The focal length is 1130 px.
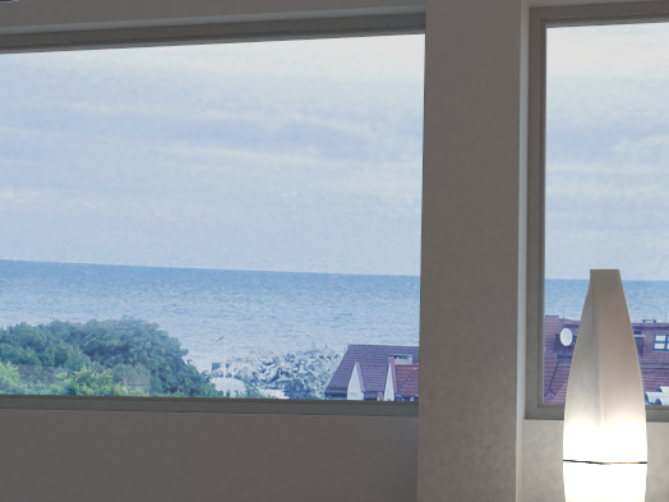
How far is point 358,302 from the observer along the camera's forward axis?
5029mm

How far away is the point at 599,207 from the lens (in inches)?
188

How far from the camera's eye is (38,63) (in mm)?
5639

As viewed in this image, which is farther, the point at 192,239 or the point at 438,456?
the point at 192,239

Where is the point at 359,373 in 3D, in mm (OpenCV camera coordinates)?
(111, 541, 4986)

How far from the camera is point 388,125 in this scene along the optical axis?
510cm

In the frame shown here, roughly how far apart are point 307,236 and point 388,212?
391 millimetres

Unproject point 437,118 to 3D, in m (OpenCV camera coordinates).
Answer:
(0.43, -0.55, 4.70)

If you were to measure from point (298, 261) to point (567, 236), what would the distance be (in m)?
1.21

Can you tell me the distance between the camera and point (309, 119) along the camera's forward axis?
5.21m

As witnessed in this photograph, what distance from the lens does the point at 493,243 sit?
180 inches

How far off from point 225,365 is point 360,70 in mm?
1469

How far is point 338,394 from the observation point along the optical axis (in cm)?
500

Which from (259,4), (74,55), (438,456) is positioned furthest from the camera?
(74,55)

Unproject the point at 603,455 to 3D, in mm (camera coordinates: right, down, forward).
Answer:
(979, 745, 4044)

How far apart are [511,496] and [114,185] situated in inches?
93.7

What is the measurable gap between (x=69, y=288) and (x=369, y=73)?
1.73 m

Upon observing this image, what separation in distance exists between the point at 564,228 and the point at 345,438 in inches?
51.4

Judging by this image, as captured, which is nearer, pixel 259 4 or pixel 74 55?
pixel 259 4

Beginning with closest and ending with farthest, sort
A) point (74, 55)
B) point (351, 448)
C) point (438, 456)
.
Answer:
point (438, 456)
point (351, 448)
point (74, 55)

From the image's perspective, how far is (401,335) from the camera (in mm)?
4954

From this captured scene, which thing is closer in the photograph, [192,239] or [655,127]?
[655,127]

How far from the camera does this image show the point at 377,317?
16.4 feet
